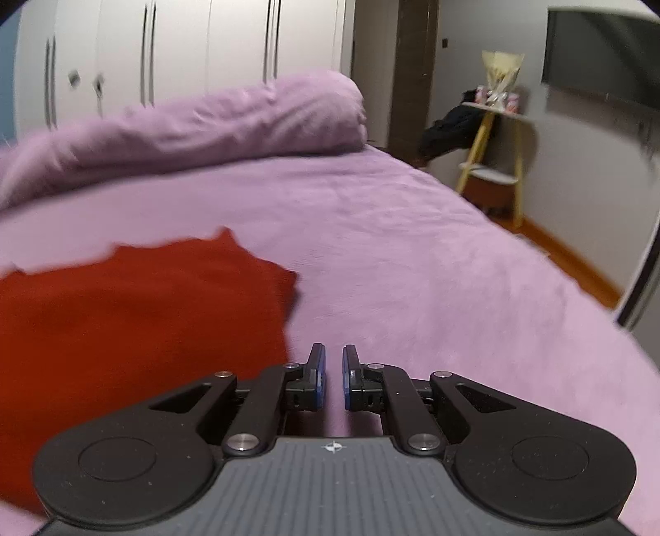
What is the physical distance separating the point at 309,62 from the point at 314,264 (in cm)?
187.5

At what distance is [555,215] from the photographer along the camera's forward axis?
1444mm

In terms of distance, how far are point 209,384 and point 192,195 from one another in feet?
1.351

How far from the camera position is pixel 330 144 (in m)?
0.641

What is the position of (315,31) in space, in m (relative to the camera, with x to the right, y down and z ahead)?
(-0.118, -1.533, 1.445)

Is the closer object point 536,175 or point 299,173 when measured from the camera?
point 299,173

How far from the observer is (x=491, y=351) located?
0.180 m

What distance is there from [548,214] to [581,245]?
0.969ft

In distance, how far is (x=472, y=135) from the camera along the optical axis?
68.64 inches

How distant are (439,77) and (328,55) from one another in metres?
1.307

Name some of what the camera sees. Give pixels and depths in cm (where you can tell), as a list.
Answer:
- yellow side table (491,136)
- rolled purple duvet (206,124): 56.2 cm
- sheet (433,268): 25.9 cm

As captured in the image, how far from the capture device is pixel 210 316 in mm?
168

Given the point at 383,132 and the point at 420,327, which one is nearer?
the point at 420,327

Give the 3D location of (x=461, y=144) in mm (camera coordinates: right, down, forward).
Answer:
(860, -910, 1811)

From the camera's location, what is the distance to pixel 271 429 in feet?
0.201

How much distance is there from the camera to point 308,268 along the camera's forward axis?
0.253 m

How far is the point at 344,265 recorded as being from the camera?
10.14 inches

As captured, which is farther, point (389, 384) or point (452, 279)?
point (452, 279)
